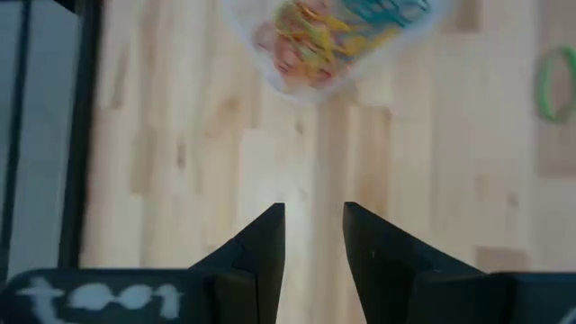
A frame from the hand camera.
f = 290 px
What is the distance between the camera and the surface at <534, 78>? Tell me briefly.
29.4 cm.
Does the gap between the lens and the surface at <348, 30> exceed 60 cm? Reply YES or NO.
NO
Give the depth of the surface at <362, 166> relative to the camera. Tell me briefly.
Roughly 32.6 cm.
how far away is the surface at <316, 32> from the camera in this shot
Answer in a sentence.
The camera is 34.0 cm from the surface at <316, 32>.
